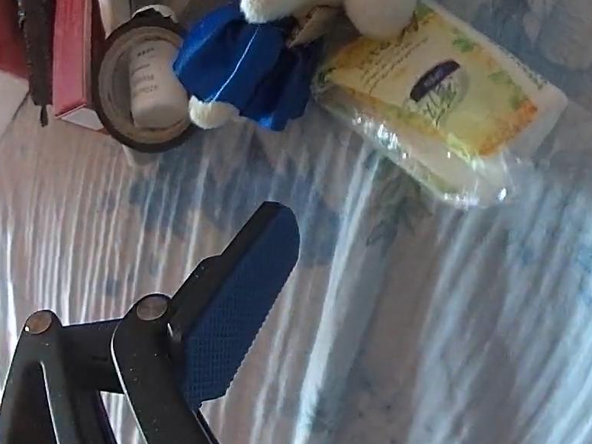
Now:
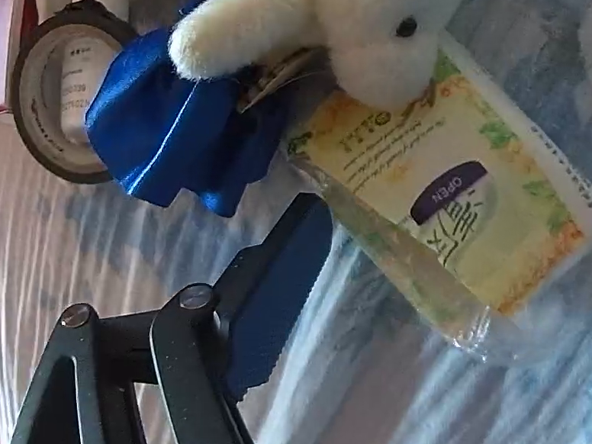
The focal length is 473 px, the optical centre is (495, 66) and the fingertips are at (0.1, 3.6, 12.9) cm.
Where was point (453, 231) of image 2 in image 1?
[440, 103]
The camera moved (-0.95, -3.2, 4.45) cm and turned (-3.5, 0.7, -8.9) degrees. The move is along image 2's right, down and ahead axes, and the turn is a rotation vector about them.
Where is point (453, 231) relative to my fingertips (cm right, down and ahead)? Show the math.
Match in image 1: (440, 103)
Lens distortion: small
With the camera's turn undone = (440, 103) rotated by (3.5, -0.7, 8.9) degrees = (431, 65)
Shift in y = 65 - 231 = -166 px
Pixels from centre = 65 - 66 = -1 px
Depth = (focal length × move down - pixels from centre × move ahead) / shift = (473 × (-3.2) - (-1) × 4.45) / (-166) = (-1513.6 - (-4.45)) / (-166) = -1509.15 / (-166) = 9.1 cm
Right of the camera ≈ -0.9 cm
Down from the camera ≈ 3.3 cm
From the fingertips = (right, down, depth) - fingertips = (-0.9, 3.3, 9.1) - (0.1, 3.6, 12.9) = (-1.0, -0.3, -3.8) cm
If I closed now, would that point be between the fingertips? maybe
